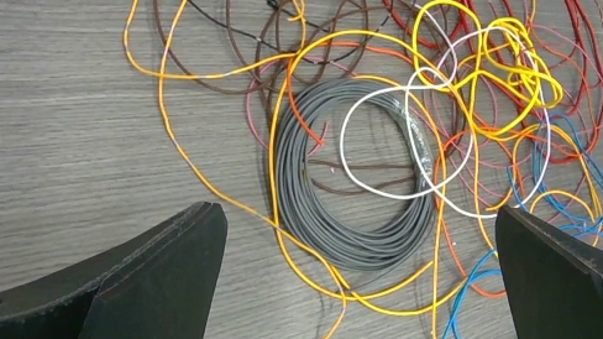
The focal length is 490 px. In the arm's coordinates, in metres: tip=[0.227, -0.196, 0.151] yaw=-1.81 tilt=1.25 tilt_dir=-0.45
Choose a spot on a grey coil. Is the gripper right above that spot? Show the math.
Grey coil: pixel (351, 249)
Spot straight below the gripper: (229, 261)
Gap right in the image ≈ 0.070 m
Gap up in the image ≈ 0.010 m
Image right, in the arm's axes = (cos(yaw), sin(yaw)) = (cos(-1.81), sin(-1.81)) = (-0.237, -0.972)
Image up, in the arm's axes = (-sin(yaw), cos(yaw)) = (0.972, -0.237)
Move = gap right × image right + gap up × image up = 0.070 × (-0.237, -0.972) + 0.010 × (0.972, -0.237) = (-0.007, -0.070) m
Goal = tip + move = (0.227, -0.196) + (-0.007, -0.070) = (0.220, -0.266) m
Distance to move = √((-0.007)² + (-0.070)²) = 0.070 m
Lined up (within 0.02 m)? 0.070 ≥ 0.02, so no
